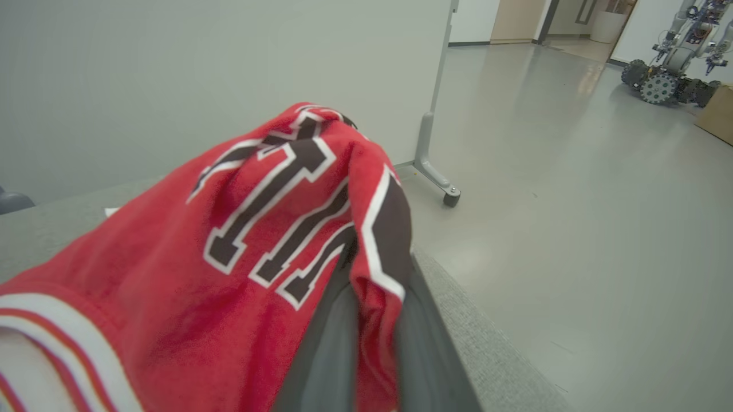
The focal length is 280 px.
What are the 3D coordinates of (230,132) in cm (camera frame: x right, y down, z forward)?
(-26.7, -14.4, 55.4)

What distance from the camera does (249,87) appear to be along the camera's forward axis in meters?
0.52

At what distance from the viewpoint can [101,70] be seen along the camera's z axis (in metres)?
0.41

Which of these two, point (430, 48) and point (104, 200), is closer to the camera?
point (104, 200)

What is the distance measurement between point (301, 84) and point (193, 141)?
9.31 inches

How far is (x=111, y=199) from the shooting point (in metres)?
0.28

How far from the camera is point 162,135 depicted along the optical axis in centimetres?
51.1

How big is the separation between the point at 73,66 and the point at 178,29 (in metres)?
0.16

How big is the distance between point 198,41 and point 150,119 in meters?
0.16

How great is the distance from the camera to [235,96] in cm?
52.0

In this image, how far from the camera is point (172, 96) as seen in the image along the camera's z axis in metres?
0.48

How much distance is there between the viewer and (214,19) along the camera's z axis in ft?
1.44

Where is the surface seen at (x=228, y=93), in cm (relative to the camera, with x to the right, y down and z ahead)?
(-25.1, -20.6, 51.3)

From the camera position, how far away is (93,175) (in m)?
0.50

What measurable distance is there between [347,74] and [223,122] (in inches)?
10.51

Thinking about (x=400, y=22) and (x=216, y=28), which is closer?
(x=216, y=28)

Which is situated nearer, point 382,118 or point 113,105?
point 113,105
